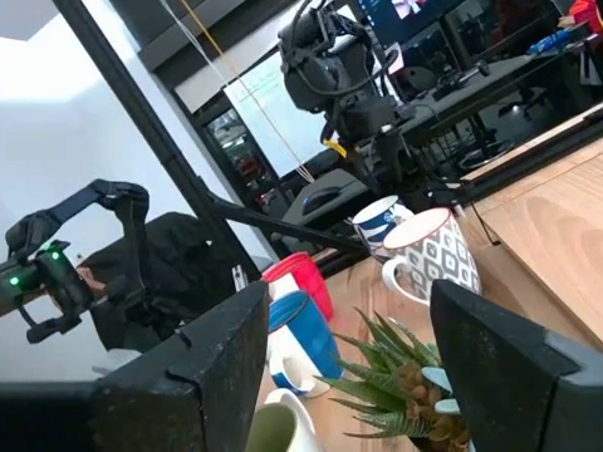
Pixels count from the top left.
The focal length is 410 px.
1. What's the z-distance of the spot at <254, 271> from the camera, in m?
0.84
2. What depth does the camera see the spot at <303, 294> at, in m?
0.49
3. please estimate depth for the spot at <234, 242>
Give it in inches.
33
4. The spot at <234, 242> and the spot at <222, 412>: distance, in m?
0.78
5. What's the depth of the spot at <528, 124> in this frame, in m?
2.97
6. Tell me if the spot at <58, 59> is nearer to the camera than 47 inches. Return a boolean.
False
